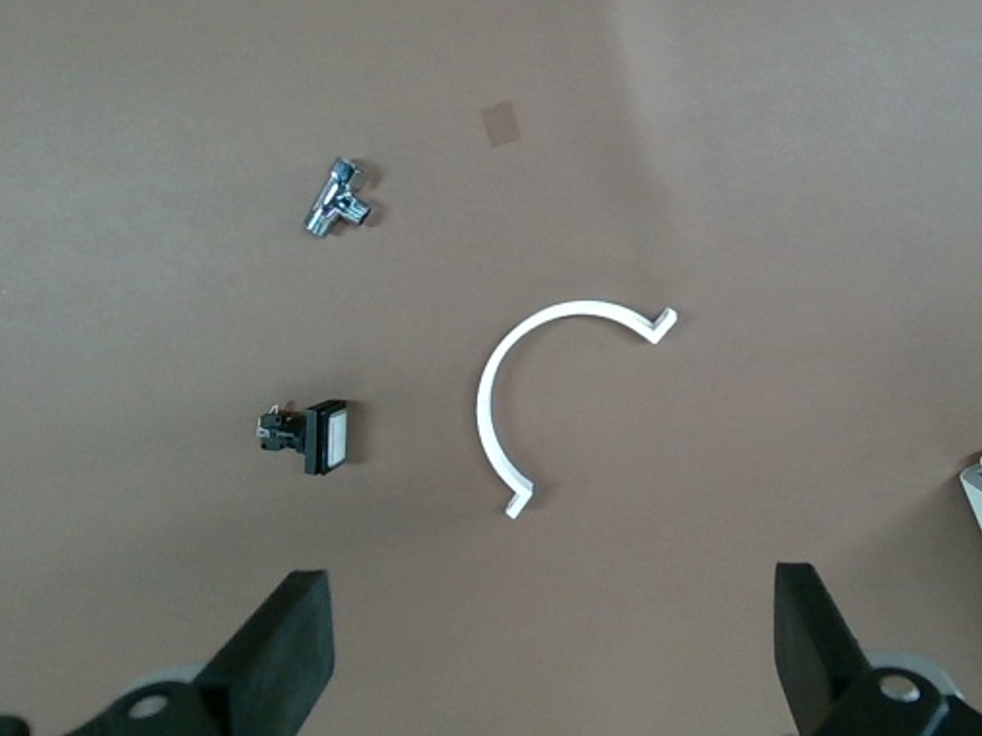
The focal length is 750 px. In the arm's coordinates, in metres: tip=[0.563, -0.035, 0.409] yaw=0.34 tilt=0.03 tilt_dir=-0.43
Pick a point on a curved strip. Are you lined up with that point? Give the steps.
Curved strip: at (604, 309)
Where the gripper would land: (578, 319)
Error right in the picture ≈ 0.020 m
Error up in the picture ≈ 0.008 m
Picture right, in the arm's axes = (cos(yaw), sin(yaw)) = (cos(0.34), sin(0.34)) = (0.943, 0.333)
Picture up, in the arm's axes = (-sin(yaw), cos(yaw)) = (-0.333, 0.943)
Move = error right × picture right + error up × picture up = 0.020 × (0.943, 0.333) + 0.008 × (-0.333, 0.943) = (0.016, 0.014) m
Target = tip + move = (0.563, -0.035) + (0.016, 0.014) = (0.579, -0.021) m
Distance to move = √(0.016² + 0.014²) = 0.021 m
Lined up (within 0.02 m)? 0.021 ≥ 0.02, so no
